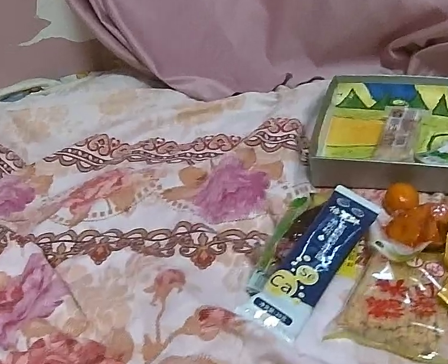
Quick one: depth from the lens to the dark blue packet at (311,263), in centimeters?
~31.1 centimeters
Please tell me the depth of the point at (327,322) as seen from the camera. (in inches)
~11.1 inches
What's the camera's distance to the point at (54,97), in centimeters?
~73.0 centimeters
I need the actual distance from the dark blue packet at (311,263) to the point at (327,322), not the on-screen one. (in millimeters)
~46 millimeters
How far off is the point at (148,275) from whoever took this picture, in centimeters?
~33.5 centimeters
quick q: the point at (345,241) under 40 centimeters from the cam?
yes
